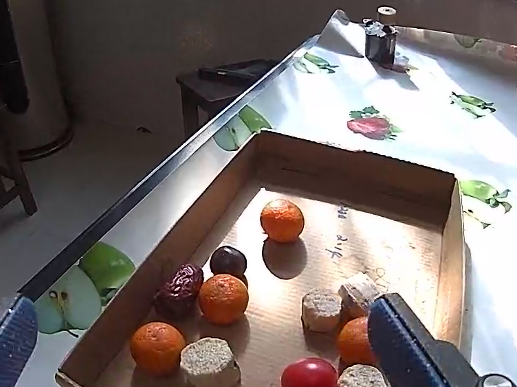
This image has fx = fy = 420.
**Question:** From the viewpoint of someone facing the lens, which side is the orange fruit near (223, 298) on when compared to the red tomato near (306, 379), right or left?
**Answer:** right

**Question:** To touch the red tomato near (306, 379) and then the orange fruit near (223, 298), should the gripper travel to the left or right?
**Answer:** left

